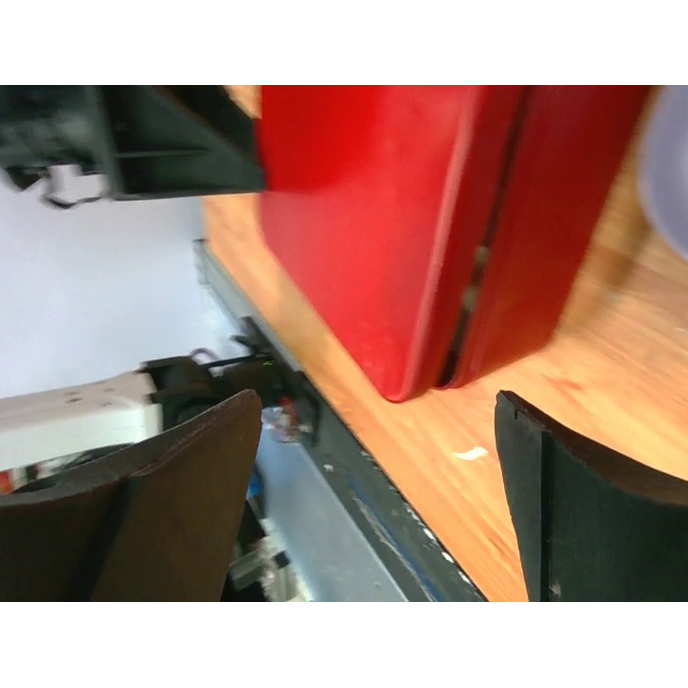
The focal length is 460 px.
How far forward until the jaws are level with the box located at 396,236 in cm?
5.4 cm.
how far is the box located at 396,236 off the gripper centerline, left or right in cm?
0.6 cm right.
